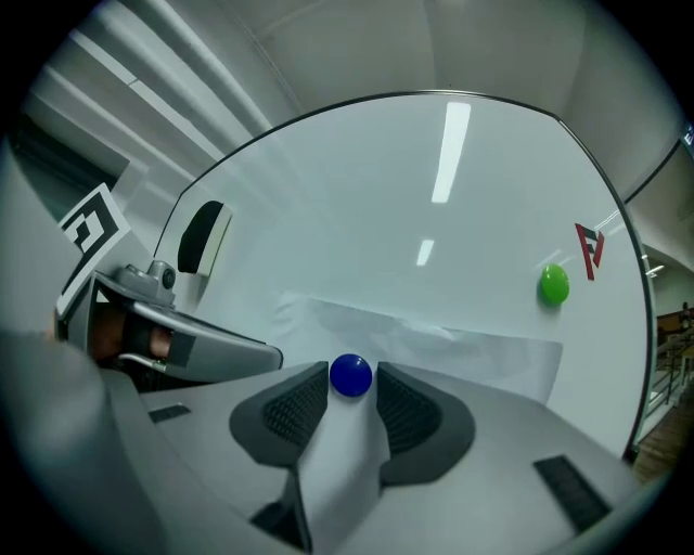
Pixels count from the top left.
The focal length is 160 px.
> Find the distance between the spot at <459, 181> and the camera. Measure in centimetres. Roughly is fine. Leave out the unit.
12
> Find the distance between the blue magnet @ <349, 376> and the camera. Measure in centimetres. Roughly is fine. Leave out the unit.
11
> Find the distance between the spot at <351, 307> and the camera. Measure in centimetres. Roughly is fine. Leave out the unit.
12
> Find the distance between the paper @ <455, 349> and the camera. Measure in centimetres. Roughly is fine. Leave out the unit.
9
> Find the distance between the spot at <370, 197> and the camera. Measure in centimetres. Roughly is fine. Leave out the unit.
14
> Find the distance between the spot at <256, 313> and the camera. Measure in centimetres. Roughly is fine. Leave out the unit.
15
